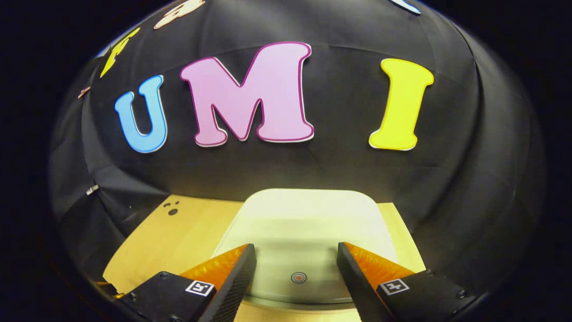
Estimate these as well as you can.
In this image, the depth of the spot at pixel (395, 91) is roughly 13 inches.
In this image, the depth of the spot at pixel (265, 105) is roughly 16 inches.
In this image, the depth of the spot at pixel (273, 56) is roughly 13 inches.
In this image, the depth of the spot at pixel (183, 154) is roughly 21 inches.
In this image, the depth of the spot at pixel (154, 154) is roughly 21 inches.
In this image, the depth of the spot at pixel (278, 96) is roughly 15 inches.
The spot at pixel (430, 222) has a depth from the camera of 18 inches.
